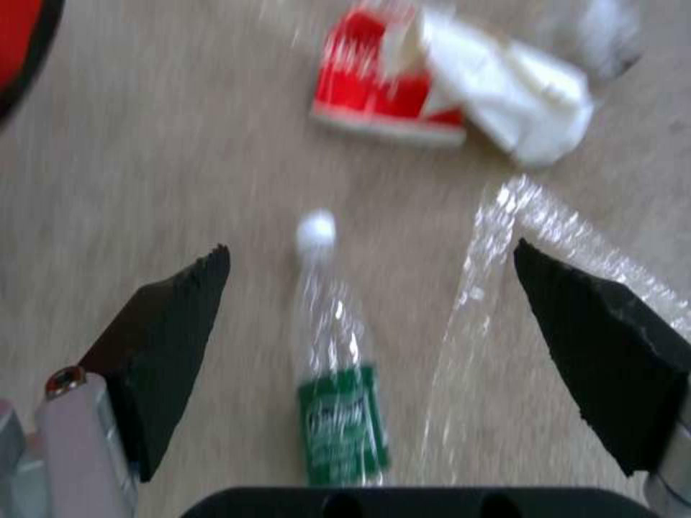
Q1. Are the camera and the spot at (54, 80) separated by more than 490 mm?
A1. No.

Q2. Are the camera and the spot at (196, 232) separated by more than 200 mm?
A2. Yes.

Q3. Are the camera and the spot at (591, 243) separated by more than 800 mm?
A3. No.

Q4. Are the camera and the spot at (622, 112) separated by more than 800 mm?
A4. No.

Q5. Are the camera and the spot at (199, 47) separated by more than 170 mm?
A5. Yes.

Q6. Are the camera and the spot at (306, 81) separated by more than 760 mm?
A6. No.

